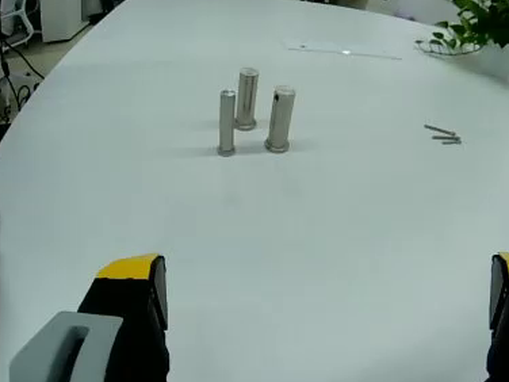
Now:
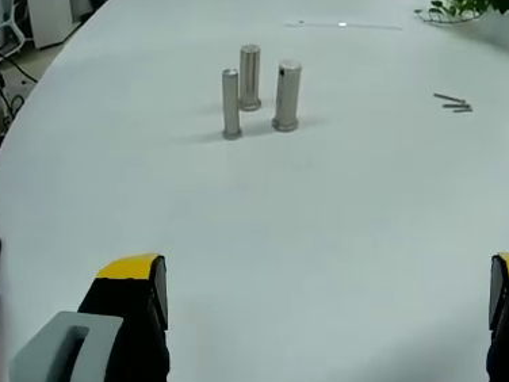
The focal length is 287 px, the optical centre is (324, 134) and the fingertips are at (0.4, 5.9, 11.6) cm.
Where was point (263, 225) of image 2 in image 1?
[252, 240]
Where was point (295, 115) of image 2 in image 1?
[287, 138]
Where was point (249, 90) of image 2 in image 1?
[246, 110]
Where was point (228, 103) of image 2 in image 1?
[224, 122]
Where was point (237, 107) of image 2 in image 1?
[233, 126]
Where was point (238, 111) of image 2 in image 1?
[233, 129]
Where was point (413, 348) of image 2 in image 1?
[402, 362]
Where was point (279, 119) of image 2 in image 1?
[271, 141]
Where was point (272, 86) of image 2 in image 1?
[268, 108]
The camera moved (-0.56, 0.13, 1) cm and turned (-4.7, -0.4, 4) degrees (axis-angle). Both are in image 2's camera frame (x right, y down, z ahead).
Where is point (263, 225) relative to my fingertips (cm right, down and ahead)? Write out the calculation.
Match in image 1: (252, 240)
Lens distortion: small
With the camera's turn undone = (252, 240) rotated by (4.7, 0.4, -4) degrees = (263, 218)
Shift in y = 218 − 225 = -7 px, too small to triangulate
Depth ≈ 18.7 cm
Right of the camera ≈ -4.2 cm
Down from the camera ≈ 6.2 cm
From the fingertips = (right, down, depth) − fingertips = (-4.2, 6.2, 18.7) − (0.4, 5.9, 11.6) = (-4.6, 0.3, 7.1) cm
Between the fingers? no
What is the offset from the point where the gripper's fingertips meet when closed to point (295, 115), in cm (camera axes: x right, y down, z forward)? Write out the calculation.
Match in image 1: (287, 138)
Lens distortion: small
With the camera's turn undone = (287, 138) rotated by (4.7, 0.4, -4) degrees = (289, 117)
Shift in x = 289 − 295 = -6 px, too small to triangulate
Depth ≈ 27.1 cm
Right of the camera = (x − centre x) × depth ÷ focal length = (295 − 324) × 27.1 ÷ 287 = -2.7 cm
Down from the camera = (y − centre y) × depth ÷ focal length = (115 − 134) × 27.1 ÷ 287 = -1.8 cm
From the fingertips = (right, down, depth) − fingertips = (-2.7, -1.8, 27.1) − (0.4, 5.9, 11.6) = (-3.1, -7.7, 15.5) cm
Between the fingers? no
